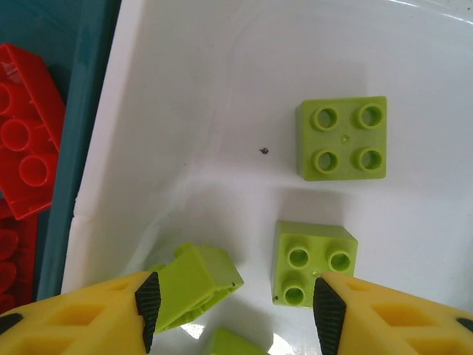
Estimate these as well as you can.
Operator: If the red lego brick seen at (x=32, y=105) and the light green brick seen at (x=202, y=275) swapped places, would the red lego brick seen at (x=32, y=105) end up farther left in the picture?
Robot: no
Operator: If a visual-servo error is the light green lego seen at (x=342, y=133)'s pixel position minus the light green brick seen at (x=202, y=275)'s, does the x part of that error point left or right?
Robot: right
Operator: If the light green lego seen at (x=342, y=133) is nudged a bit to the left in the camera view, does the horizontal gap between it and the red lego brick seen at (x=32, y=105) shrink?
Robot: yes
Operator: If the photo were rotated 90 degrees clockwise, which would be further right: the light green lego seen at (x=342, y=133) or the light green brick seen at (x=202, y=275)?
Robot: the light green lego
